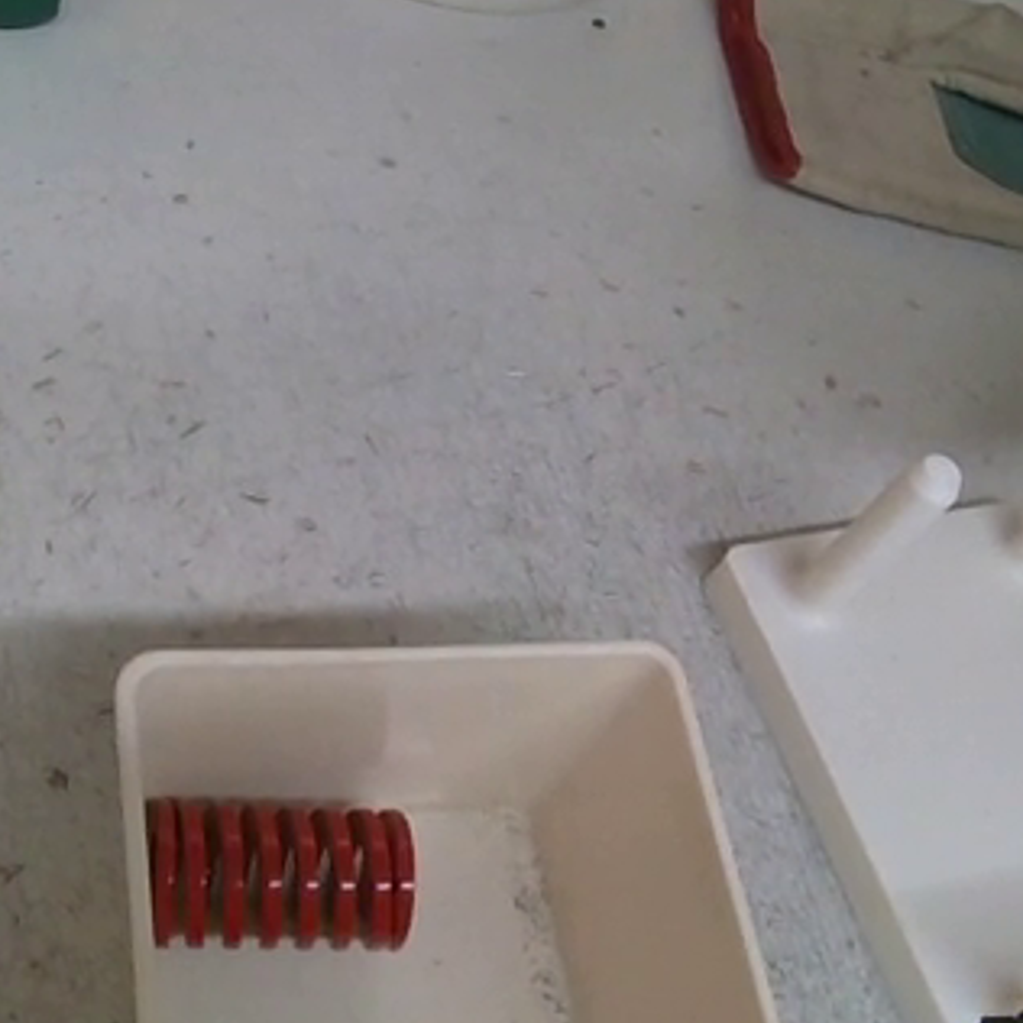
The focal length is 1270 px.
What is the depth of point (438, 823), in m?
0.298
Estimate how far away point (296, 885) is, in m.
0.252
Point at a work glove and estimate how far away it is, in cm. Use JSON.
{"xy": [930, 108], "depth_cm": 48.5}
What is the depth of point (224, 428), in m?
0.335
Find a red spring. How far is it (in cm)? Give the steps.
Position in the image: (237, 869)
Edge pixels: (277, 944), (281, 808)
Size in pixels = √((281 − 277)² + (944 − 808)²) = 136 px
True size ≈ 2.7 cm
Depth = focal length × true size ÷ size in pixels = 1270 × 2.7 ÷ 136 = 25.2 cm
